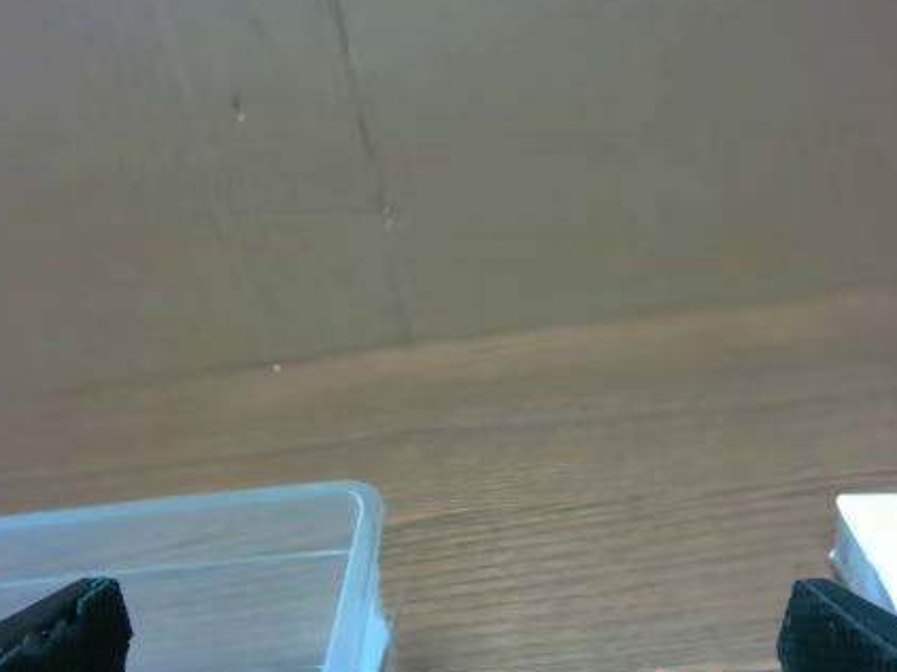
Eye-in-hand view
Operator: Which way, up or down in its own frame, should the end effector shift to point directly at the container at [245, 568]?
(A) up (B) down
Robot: (B)
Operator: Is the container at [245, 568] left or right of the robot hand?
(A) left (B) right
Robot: (A)
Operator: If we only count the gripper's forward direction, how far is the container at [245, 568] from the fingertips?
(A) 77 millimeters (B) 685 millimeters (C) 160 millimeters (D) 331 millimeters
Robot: (C)
